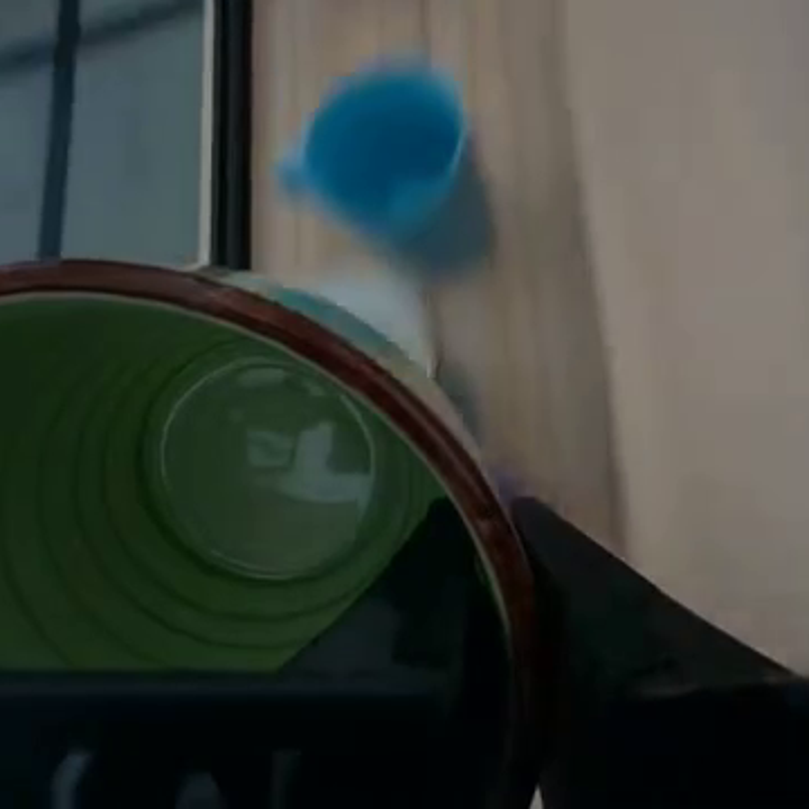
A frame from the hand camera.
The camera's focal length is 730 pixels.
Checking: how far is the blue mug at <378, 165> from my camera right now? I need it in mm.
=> The camera is 406 mm from the blue mug at <378, 165>.
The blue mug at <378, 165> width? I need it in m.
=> Maybe 0.099 m.
